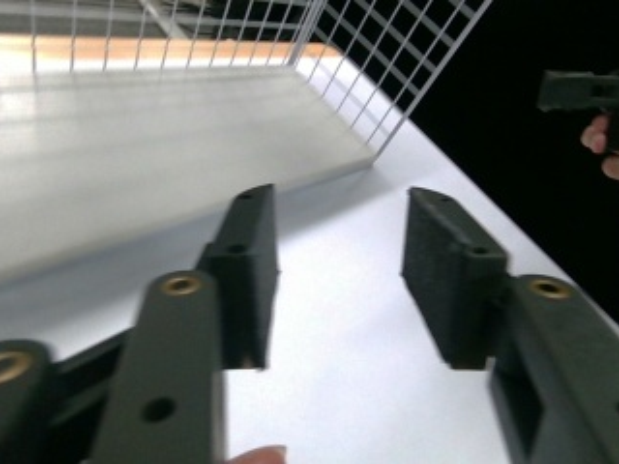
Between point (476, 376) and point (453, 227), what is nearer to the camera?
point (453, 227)

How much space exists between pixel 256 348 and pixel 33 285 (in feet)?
0.63

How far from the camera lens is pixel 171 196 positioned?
289mm

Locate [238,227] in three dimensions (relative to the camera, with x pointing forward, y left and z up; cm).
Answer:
(9.1, 1.5, 0.1)

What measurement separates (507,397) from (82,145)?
0.29 m

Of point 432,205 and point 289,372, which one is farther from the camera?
point 289,372

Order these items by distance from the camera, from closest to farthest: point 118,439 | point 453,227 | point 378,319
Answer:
point 118,439, point 453,227, point 378,319

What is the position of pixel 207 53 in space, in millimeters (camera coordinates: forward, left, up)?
(423, 102, 181)

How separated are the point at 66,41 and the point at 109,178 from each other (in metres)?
0.15

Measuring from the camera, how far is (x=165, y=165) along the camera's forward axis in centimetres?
30.2

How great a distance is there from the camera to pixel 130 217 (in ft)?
0.87

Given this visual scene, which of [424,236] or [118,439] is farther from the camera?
[424,236]

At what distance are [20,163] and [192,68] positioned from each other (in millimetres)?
191

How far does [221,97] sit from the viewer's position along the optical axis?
383 millimetres

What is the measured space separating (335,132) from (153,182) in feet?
0.68

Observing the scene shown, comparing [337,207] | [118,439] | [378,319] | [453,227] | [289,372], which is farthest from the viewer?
[337,207]

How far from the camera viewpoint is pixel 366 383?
27.4 cm

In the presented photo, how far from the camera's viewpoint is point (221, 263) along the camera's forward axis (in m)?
0.08

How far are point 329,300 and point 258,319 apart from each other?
0.22 metres

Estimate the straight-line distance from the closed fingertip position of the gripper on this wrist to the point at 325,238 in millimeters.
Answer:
235

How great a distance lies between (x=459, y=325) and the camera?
0.272 ft

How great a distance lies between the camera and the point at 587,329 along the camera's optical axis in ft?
0.21

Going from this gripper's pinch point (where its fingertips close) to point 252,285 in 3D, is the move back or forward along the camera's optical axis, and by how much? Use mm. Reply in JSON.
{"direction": "back", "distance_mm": 29}

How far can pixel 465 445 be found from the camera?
0.28m

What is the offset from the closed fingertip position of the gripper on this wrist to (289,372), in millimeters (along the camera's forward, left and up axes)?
(145, 23, -84)

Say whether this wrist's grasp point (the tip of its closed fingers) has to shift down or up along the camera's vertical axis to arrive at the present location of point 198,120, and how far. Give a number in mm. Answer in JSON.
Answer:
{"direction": "up", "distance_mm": 94}

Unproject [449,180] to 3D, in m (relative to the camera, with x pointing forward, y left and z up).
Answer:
(0.506, -0.170, 0.062)
